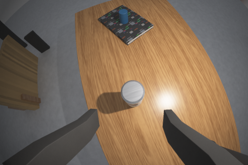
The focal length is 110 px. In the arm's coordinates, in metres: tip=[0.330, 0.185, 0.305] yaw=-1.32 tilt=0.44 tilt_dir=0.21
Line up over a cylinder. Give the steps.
Cylinder: pixel (123, 16)
Going straight down, the gripper lands at: (134, 115)
Offset right in the image ≈ -0.049 m
Offset up in the image ≈ 0.368 m
Image right, in the arm's axes = (cos(yaw), sin(yaw)) = (cos(-1.32), sin(-1.32)) = (0.248, -0.969)
Image up, in the arm's axes = (-sin(yaw), cos(yaw)) = (0.969, 0.248)
Move = offset right · image right + offset up · image up = -0.049 · (0.248, -0.969) + 0.368 · (0.969, 0.248) = (0.344, 0.139) m
Target = tip + move = (0.330, 0.185) + (0.344, 0.139) = (0.674, 0.324) m
Length of the move = √(0.344² + 0.139²) = 0.371 m
Lined up to begin with (within 0.02 m)? 0.371 ≥ 0.02, so no
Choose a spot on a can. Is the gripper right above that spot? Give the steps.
Can: pixel (133, 93)
Going straight down, the gripper lands at: (134, 115)
Offset right in the image ≈ -0.001 m
Offset up in the image ≈ 0.049 m
Image right, in the arm's axes = (cos(yaw), sin(yaw)) = (cos(-1.32), sin(-1.32)) = (0.248, -0.969)
Image up, in the arm's axes = (-sin(yaw), cos(yaw)) = (0.969, 0.248)
Move = offset right · image right + offset up · image up = -0.001 · (0.248, -0.969) + 0.049 · (0.969, 0.248) = (0.047, 0.013) m
Target = tip + move = (0.330, 0.185) + (0.047, 0.013) = (0.377, 0.198) m
Length of the move = √(0.047² + 0.013²) = 0.049 m
Lined up (within 0.02 m)? 0.049 ≥ 0.02, so no
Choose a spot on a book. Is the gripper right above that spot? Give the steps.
Book: pixel (128, 29)
Going straight down, the gripper lands at: (134, 115)
Offset right in the image ≈ -0.032 m
Offset up in the image ≈ 0.337 m
Image right, in the arm's axes = (cos(yaw), sin(yaw)) = (cos(-1.32), sin(-1.32)) = (0.248, -0.969)
Image up, in the arm's axes = (-sin(yaw), cos(yaw)) = (0.969, 0.248)
Move = offset right · image right + offset up · image up = -0.032 · (0.248, -0.969) + 0.337 · (0.969, 0.248) = (0.319, 0.115) m
Target = tip + move = (0.330, 0.185) + (0.319, 0.115) = (0.649, 0.300) m
Length of the move = √(0.319² + 0.115²) = 0.339 m
Lined up (within 0.02 m)? 0.339 ≥ 0.02, so no
